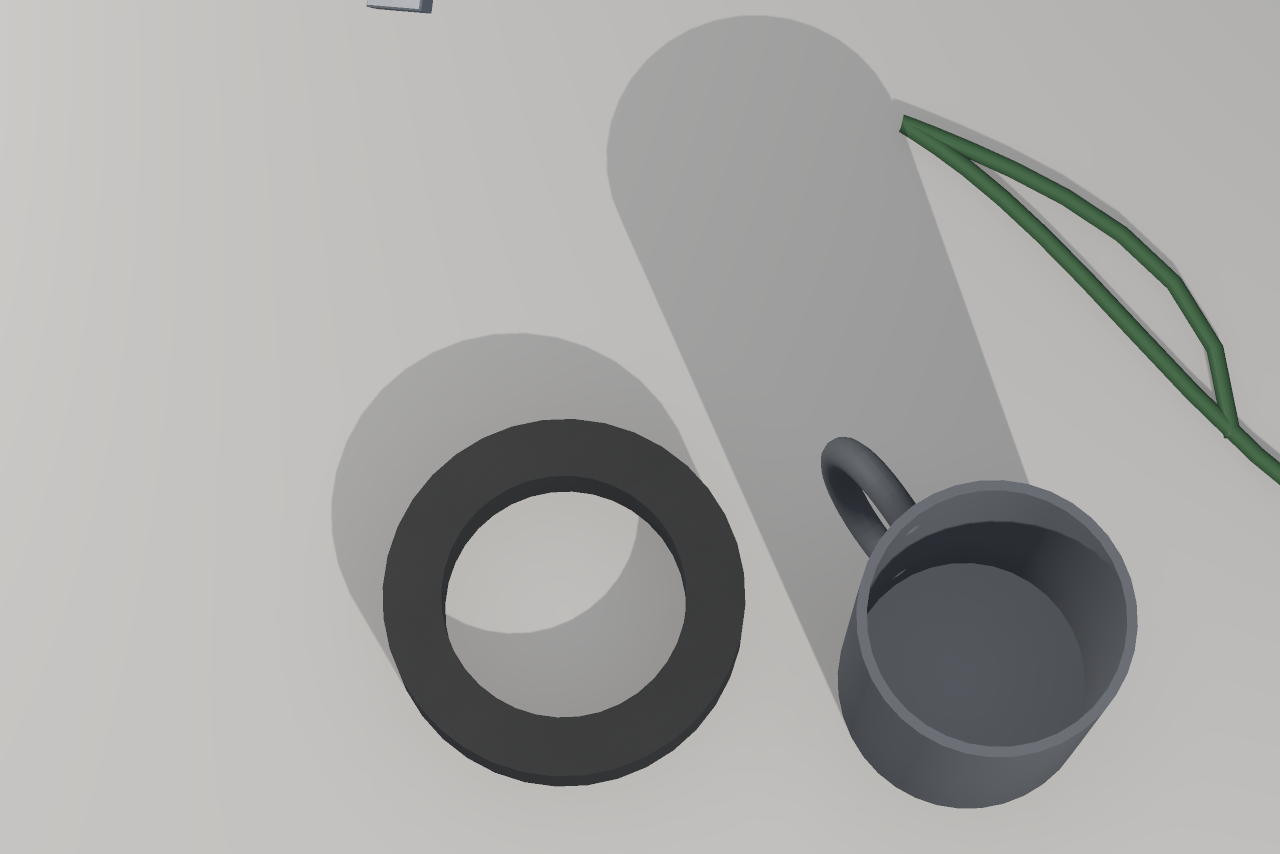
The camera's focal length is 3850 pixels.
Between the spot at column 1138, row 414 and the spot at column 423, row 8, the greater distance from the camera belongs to the spot at column 1138, row 414.
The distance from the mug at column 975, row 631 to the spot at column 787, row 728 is 7 cm.
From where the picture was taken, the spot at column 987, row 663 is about 121 cm away.
